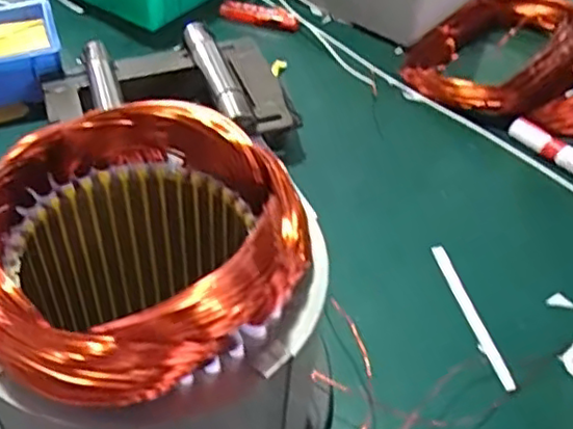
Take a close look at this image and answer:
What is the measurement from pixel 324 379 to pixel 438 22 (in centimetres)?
40.9

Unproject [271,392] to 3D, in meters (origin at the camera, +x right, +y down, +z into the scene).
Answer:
(-0.006, 0.066, 0.246)

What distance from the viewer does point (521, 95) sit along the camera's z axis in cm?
58.4

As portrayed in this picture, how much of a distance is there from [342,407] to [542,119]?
11.76 inches

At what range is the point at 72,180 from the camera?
302 mm

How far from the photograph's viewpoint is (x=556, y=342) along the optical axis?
17.45 inches

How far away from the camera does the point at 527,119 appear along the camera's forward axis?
1.873ft

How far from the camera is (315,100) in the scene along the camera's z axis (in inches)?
23.96

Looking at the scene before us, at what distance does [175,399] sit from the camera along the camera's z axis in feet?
0.762

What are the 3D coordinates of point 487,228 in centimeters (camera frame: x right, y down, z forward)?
(14.0, 1.0, 50.7)

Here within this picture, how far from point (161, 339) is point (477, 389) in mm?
256

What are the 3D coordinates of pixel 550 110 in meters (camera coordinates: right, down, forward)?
(0.198, -0.080, 0.554)

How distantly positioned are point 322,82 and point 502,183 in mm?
183

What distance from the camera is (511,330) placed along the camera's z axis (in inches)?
17.65

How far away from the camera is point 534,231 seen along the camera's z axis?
0.503m

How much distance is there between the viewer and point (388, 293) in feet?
1.518
